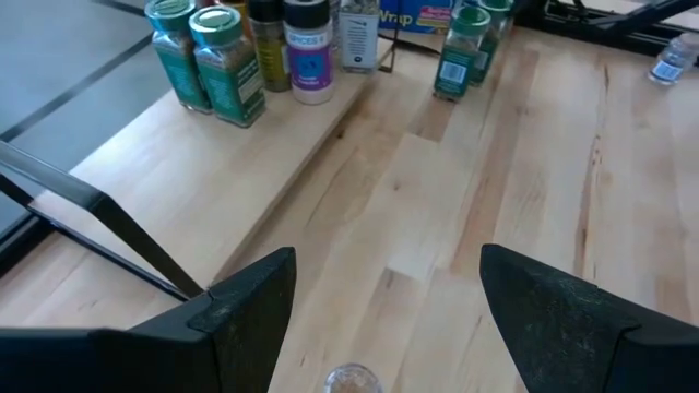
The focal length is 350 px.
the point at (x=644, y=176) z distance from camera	406 millimetres
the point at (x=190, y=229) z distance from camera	306 millimetres
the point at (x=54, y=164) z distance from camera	1475 millimetres
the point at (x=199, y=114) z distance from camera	391 millimetres
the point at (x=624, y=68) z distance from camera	530 millimetres
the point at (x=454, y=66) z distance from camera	437 millimetres
